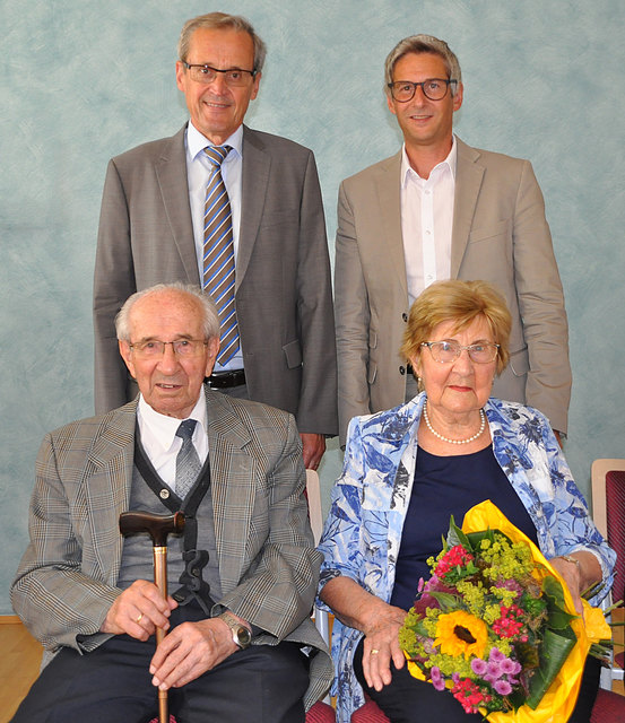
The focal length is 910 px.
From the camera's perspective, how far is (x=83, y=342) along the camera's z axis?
422 cm

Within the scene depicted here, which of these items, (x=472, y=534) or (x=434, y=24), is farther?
(x=434, y=24)

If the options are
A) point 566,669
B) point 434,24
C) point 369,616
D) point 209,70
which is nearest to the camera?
point 566,669

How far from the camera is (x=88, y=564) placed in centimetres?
219

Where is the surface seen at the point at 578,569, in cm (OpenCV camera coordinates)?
(64, 50, 218)

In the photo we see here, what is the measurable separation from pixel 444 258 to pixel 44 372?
2.12 m

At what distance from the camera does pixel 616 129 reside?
4066mm

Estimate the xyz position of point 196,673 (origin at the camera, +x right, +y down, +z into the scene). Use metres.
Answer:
(-0.25, 0.68, 1.98)

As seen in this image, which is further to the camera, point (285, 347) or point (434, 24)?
point (434, 24)

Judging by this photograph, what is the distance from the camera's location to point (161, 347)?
2326 mm

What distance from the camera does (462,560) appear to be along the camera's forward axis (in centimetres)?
175

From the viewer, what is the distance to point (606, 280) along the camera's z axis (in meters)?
4.14

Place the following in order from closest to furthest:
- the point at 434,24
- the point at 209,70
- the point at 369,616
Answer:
the point at 369,616
the point at 209,70
the point at 434,24

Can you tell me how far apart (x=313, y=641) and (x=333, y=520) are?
0.32m

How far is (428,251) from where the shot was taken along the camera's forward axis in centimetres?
298

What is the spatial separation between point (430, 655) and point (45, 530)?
100 centimetres

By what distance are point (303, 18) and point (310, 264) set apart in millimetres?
1574

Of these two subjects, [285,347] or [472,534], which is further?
[285,347]

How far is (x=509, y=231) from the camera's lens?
2943 millimetres

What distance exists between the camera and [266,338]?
291 centimetres

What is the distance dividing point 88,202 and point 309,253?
1.56 m

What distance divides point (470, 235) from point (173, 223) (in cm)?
95

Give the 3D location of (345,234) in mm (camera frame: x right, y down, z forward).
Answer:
(113, -438, 3131)
